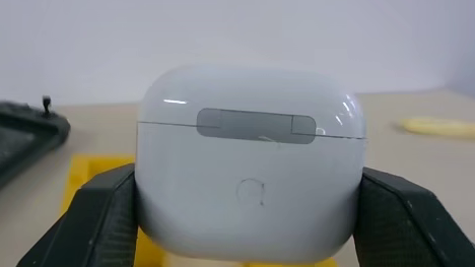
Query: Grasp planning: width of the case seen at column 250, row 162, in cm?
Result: Roughly 5.0 cm.
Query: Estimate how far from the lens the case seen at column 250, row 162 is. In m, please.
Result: Estimated at 0.086 m.
